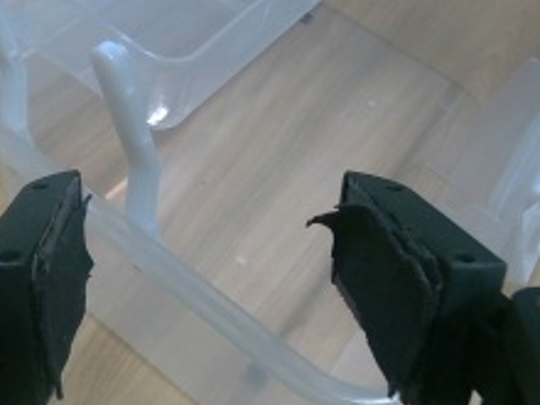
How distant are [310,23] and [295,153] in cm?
13.0

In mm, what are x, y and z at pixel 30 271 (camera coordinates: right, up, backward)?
(-35, -10, -74)

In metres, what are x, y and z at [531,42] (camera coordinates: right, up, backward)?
(0.209, 0.130, -0.482)

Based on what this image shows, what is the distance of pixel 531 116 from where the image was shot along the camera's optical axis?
274 mm

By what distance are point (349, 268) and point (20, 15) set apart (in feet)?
0.42

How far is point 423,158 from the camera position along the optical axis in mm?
369

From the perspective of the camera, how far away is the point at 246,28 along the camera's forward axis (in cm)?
16.5

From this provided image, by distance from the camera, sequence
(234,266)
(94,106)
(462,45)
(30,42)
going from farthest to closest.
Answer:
(462,45)
(94,106)
(234,266)
(30,42)

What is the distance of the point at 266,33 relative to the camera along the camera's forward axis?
7.26 inches

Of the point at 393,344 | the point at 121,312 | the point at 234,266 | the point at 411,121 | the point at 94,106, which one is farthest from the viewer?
the point at 411,121

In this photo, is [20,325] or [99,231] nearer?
[20,325]

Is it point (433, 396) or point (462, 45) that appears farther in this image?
point (462, 45)

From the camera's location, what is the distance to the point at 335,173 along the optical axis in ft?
1.11

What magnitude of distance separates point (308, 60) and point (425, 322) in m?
0.33

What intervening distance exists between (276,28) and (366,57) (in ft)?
0.77

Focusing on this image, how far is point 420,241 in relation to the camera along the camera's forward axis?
0.296ft

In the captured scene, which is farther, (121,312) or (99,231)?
(121,312)

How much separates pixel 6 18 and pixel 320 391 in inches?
5.83

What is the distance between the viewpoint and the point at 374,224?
0.329 ft

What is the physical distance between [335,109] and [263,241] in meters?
0.12

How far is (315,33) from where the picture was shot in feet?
1.35

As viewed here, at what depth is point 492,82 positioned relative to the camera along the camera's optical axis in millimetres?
437

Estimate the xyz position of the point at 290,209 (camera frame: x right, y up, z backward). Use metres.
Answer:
(0.011, -0.004, -0.314)
